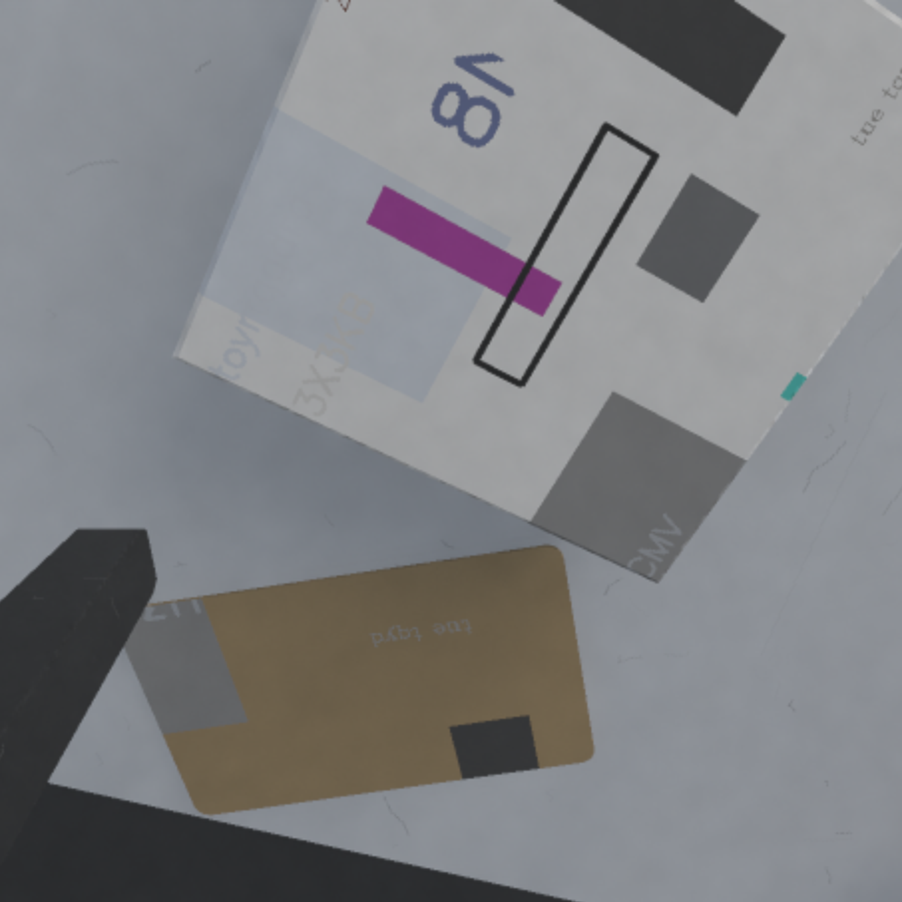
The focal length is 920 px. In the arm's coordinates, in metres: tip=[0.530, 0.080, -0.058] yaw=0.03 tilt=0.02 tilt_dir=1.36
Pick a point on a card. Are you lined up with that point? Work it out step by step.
Card: at (367, 679)
Going straight down, the gripper lands at: (568, 468)
Offset right in the picture ≈ -0.036 m
Offset up in the picture ≈ -0.062 m
Picture right, in the arm's axes = (cos(yaw), sin(yaw)) = (cos(0.03), sin(0.03)) = (1.000, 0.030)
Picture up, in the arm's axes = (-sin(yaw), cos(yaw)) = (-0.030, 1.000)
Move = offset right · picture right + offset up · picture up = -0.036 · (1.000, 0.030) + (-0.062) · (-0.030, 1.000) = (-0.034, -0.063) m
New position = tip + move = (0.530, 0.080) + (-0.034, -0.063) = (0.496, 0.017) m
Distance to move = √((-0.034)² + (-0.063)²) = 0.072 m
Lined up (within 0.02 m)? 0.072 ≥ 0.02, so no
